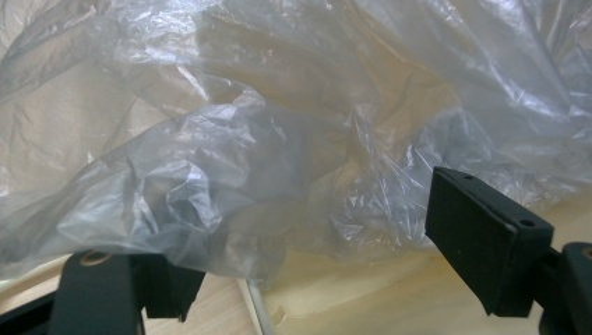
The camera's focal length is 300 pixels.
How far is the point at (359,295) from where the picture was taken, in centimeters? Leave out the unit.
22.8
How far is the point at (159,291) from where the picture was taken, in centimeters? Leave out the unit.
7.1
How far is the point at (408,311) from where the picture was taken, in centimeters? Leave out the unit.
21.8
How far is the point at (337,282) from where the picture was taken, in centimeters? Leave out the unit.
22.8
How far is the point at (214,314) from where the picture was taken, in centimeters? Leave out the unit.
19.8
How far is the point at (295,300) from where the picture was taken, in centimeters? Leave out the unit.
22.1
